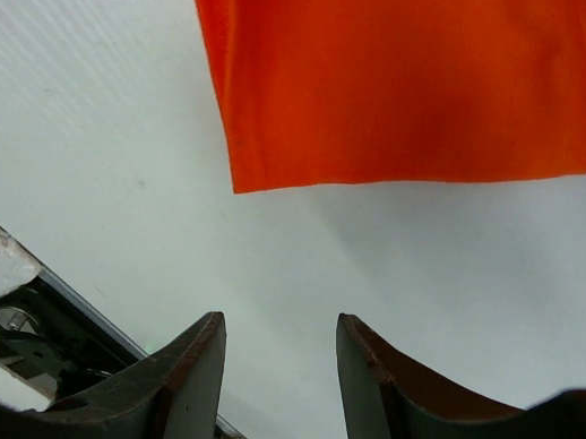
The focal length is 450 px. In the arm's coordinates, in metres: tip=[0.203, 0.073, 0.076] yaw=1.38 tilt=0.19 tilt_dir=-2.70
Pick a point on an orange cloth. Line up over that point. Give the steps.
Orange cloth: at (346, 84)
Where the gripper would land: (298, 196)
Offset right in the picture ≈ 0.017 m
Offset up in the picture ≈ 0.055 m
Picture right, in the arm's axes = (cos(yaw), sin(yaw)) = (cos(1.38), sin(1.38)) = (0.190, 0.982)
Picture up, in the arm's axes = (-sin(yaw), cos(yaw)) = (-0.982, 0.190)
Move = offset right × picture right + offset up × picture up = 0.017 × (0.190, 0.982) + 0.055 × (-0.982, 0.190) = (-0.051, 0.027) m
Goal = tip + move = (0.203, 0.073) + (-0.051, 0.027) = (0.152, 0.100) m
Distance to move = √((-0.051)² + 0.027²) = 0.058 m
Lined up before the move (within 0.02 m)? 0.058 ≥ 0.02, so no
